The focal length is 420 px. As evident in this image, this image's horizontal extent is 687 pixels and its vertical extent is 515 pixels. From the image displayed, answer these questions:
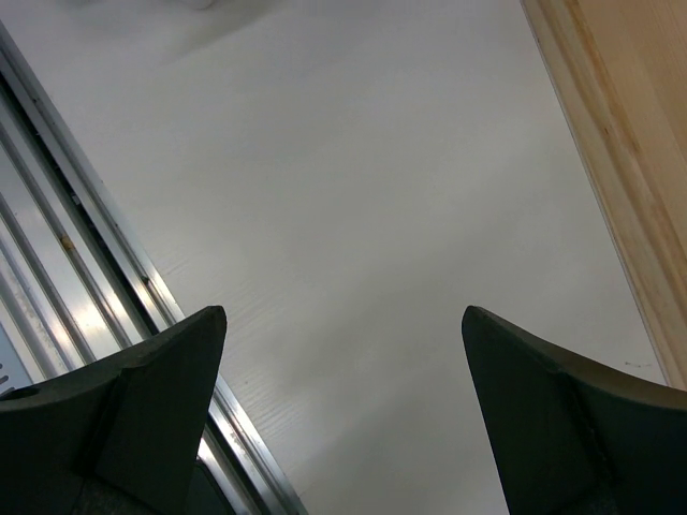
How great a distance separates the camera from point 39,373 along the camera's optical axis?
0.336 metres

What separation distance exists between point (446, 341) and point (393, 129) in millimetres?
204

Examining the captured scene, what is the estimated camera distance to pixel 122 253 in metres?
0.364

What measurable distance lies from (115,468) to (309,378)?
0.274 meters

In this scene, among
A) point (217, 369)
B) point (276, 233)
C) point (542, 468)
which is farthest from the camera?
point (276, 233)

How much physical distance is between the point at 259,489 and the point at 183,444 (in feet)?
0.848

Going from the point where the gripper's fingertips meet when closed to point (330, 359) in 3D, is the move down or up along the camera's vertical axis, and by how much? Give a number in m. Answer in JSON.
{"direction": "down", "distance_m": 0.062}

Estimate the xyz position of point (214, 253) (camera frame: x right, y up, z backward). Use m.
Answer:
(-0.116, 0.007, -0.366)

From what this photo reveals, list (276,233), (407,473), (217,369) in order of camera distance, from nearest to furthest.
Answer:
(217,369) < (407,473) < (276,233)

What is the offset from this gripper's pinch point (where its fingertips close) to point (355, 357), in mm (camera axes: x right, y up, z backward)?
(8, -61, -203)

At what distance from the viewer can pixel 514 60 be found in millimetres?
429

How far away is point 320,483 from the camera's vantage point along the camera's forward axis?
1.084ft

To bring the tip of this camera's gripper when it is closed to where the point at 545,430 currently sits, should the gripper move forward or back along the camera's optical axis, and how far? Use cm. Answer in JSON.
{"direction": "back", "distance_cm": 6.0}

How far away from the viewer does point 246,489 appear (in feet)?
1.089

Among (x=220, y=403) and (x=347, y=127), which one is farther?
(x=347, y=127)

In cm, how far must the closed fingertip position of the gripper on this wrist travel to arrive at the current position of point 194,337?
5.1

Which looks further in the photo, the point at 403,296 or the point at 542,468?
the point at 403,296

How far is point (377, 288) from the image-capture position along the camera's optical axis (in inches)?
14.44

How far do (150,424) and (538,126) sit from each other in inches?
16.92

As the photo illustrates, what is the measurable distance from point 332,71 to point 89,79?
231 millimetres

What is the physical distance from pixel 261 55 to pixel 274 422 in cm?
34.2

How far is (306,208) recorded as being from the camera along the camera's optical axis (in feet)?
1.244

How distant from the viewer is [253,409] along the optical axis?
340mm

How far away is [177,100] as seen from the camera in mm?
396

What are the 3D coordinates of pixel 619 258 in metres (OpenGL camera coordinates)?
(0.252, 0.004, -0.385)

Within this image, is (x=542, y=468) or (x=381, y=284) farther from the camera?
(x=381, y=284)

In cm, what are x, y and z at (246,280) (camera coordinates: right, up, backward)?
(-8.7, -1.6, -36.2)
